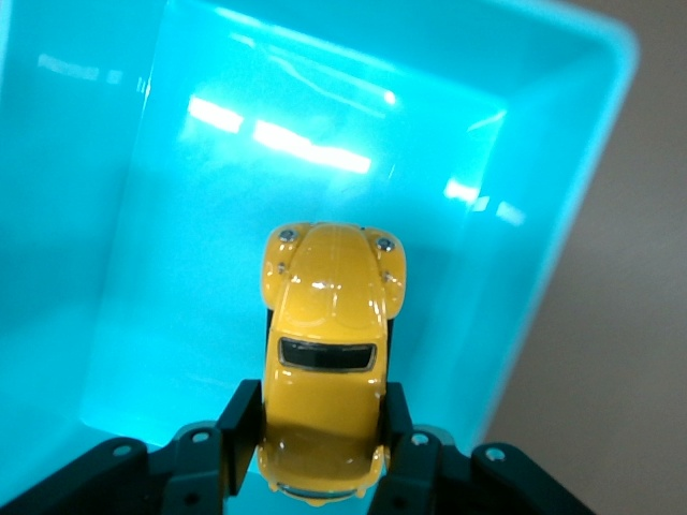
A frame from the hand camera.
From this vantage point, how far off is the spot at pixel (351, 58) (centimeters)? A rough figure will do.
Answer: 25 cm.
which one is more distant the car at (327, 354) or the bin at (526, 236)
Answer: The bin.
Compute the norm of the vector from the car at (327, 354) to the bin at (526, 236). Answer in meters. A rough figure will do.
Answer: 0.14 m.
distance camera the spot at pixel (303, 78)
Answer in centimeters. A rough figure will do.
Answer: 26 cm.
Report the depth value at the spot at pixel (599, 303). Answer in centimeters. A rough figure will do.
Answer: 29 cm.
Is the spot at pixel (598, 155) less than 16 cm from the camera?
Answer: No.
